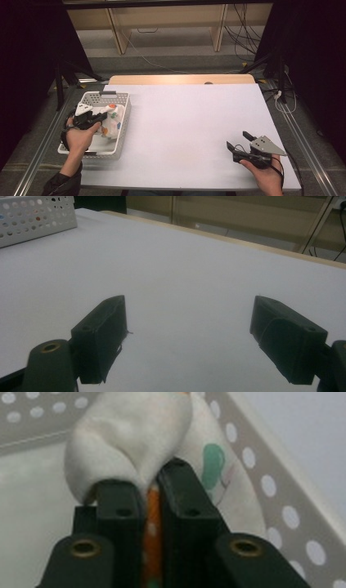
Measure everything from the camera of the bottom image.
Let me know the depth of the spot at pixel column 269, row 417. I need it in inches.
11.0in.
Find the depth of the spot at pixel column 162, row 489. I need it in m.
0.093m.
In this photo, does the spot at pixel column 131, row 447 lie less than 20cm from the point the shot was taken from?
Yes.
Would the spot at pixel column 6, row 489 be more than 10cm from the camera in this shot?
Yes.
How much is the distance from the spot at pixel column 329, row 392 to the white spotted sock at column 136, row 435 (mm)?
242mm.
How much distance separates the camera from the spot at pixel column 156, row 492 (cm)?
9.8cm.
